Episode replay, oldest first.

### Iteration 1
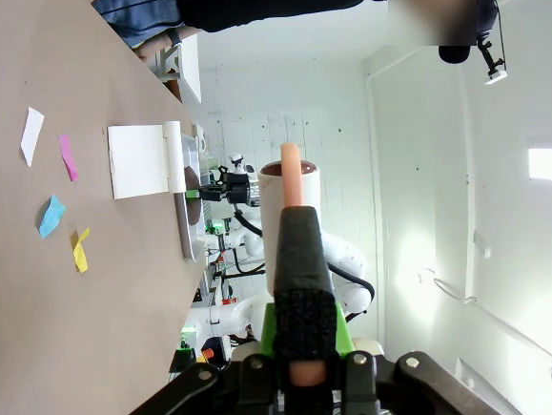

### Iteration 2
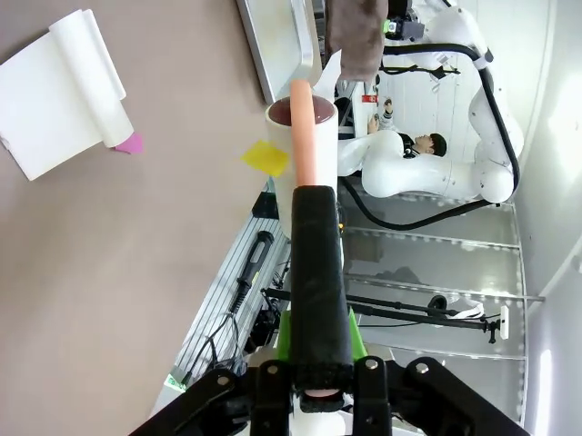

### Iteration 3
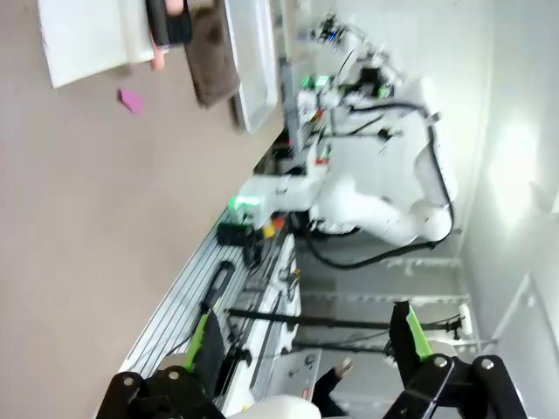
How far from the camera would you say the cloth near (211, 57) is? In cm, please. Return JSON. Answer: {"value_cm": 53.2}
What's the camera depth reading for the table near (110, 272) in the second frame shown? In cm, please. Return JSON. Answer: {"value_cm": 32.7}
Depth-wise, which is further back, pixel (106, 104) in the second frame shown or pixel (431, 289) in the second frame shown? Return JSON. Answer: {"value": "pixel (431, 289) in the second frame shown"}
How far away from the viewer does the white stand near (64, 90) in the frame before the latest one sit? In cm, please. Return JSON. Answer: {"value_cm": 18.7}
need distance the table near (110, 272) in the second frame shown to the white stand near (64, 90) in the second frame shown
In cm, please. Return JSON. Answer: {"value_cm": 20.9}
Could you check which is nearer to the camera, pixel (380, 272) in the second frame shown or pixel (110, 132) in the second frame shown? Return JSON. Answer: {"value": "pixel (110, 132) in the second frame shown"}
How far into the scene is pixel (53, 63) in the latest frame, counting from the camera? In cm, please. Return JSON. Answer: {"value_cm": 23.0}
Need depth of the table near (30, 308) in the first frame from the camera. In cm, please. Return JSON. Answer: {"value_cm": 21.9}
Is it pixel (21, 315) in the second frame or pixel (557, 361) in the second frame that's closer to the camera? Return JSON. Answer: {"value": "pixel (21, 315) in the second frame"}
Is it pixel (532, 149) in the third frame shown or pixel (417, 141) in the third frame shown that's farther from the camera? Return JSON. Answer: {"value": "pixel (417, 141) in the third frame shown"}
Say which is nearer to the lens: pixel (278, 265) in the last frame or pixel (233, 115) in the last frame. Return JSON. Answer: {"value": "pixel (233, 115) in the last frame"}
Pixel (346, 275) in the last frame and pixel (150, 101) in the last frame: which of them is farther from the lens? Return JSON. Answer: {"value": "pixel (346, 275) in the last frame"}
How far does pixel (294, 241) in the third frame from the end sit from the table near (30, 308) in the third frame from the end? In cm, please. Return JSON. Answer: {"value_cm": 23.0}
